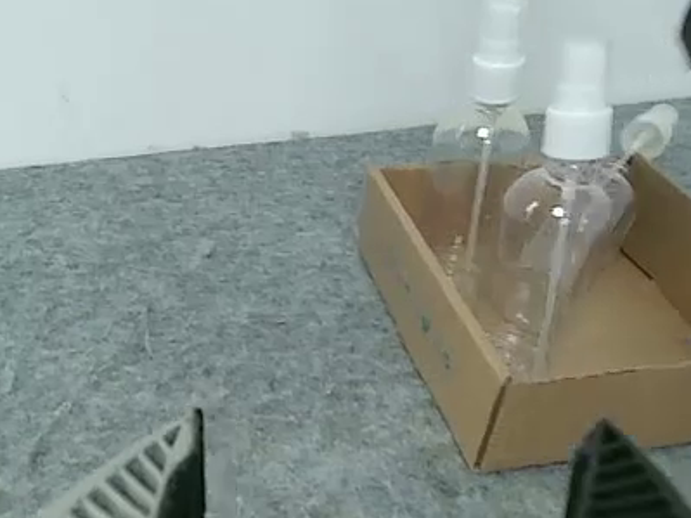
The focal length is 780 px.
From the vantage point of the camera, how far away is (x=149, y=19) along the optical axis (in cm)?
50.7

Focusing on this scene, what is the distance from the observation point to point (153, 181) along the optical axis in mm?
500

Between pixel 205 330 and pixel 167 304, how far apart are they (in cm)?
3.0

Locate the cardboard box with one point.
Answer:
(605,411)

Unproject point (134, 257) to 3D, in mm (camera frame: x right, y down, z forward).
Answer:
(-121, -1, 439)

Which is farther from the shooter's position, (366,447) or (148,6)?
(148,6)

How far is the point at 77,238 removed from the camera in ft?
1.47

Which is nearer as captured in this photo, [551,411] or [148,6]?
[551,411]

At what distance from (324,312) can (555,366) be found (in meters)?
0.12

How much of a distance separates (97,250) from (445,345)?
211mm

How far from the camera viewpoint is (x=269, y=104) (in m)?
0.57

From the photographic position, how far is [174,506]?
10.1 centimetres

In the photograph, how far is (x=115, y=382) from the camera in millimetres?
366

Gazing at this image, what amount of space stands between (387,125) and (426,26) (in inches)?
3.03

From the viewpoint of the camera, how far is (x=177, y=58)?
52.9cm

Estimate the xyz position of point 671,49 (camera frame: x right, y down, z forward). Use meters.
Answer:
(0.258, -0.166, 0.656)

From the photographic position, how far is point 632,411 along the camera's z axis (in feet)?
1.10

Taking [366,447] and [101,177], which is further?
[101,177]
